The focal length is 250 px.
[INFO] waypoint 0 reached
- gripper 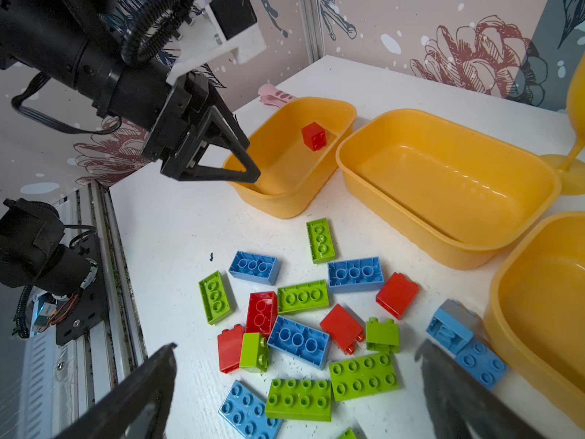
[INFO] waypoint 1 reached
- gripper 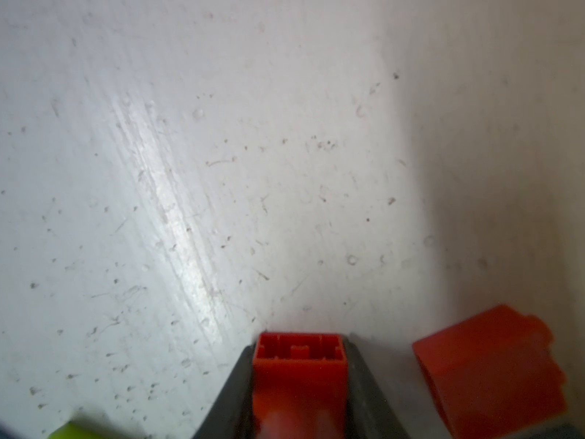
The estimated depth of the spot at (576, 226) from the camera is 9 cm.
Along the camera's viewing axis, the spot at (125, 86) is 8 cm out.
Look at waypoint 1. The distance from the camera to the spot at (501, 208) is 9 cm.
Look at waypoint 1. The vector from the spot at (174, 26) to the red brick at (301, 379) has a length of 12 cm.
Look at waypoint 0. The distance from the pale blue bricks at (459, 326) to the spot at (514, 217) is 18 cm.
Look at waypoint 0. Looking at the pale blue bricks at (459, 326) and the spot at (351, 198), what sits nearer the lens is the pale blue bricks at (459, 326).
